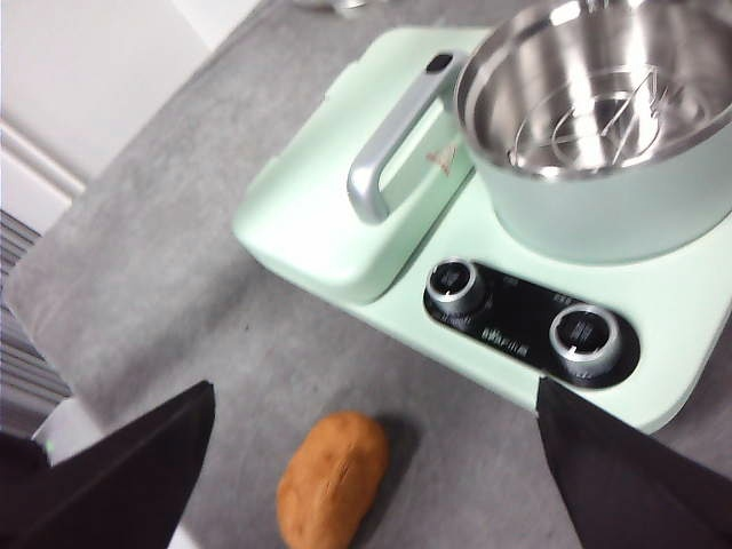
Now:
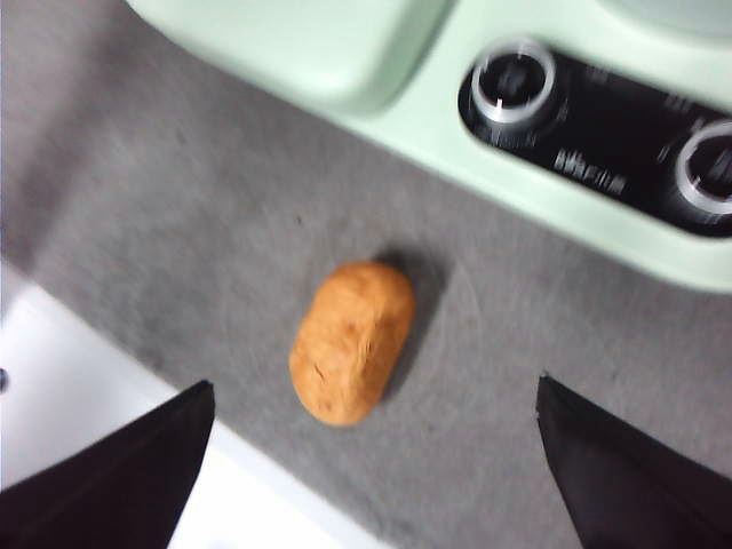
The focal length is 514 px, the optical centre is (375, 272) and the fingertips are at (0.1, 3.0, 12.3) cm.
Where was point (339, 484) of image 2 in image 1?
out of view
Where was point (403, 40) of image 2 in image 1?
[388, 256]
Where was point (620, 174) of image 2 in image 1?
[524, 343]
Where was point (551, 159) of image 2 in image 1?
[480, 332]
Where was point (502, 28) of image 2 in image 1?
[454, 254]
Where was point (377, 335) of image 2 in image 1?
[349, 464]
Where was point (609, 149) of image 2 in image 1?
[517, 326]
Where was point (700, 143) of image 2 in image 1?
[563, 316]
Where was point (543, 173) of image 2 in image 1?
[475, 341]
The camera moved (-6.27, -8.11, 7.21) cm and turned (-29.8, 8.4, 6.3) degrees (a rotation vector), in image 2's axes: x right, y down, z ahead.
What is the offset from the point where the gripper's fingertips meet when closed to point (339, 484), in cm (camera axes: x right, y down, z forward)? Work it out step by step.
Match in image 1: out of view, so can't triangulate
Depth by eye ≈ 31.2 cm
Right of the camera = (x - centre x) * depth / focal length = (339 - 375) * 31.2 / 514 = -2.2 cm
Down from the camera = (y - centre y) * depth / focal length = (484 - 272) * 31.2 / 514 = 12.9 cm
Offset = (right, down, depth) - fingertips = (-2.2, 12.9, 31.2) - (0.1, 3.0, 12.3) = (-2.3, 9.9, 18.9) cm
Between the fingers? no
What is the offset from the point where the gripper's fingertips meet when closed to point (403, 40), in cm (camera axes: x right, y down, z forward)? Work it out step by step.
Match in image 1: (388, 256)
Lens distortion: small
Without the rotation = (388, 256) rotated by (29.8, -8.4, -6.3) degrees = (287, -42)
Shift in x = 287 - 403 = -116 px
Pixels from centre = 287 - 375 = -88 px
Depth = (focal length * move right - pixels from centre * move ahead) / shift = (514 * (-6.27) - (-88) * 7.21) / (-116) = (-3222.78 - (-634.48)) / (-116) = -2588.3 / (-116) = 22.3 cm
Right of the camera = (x - centre x) * depth / focal length = (403 - 375) * 22.3 / 514 = 1.2 cm
Down from the camera = (y - centre y) * depth / focal length = (40 - 272) * 22.3 / 514 = -10.1 cm
Offset = (right, down, depth) - fingertips = (1.2, -10.1, 22.3) - (0.1, 3.0, 12.3) = (1.1, -13.1, 10.0) cm
Between the fingers? no
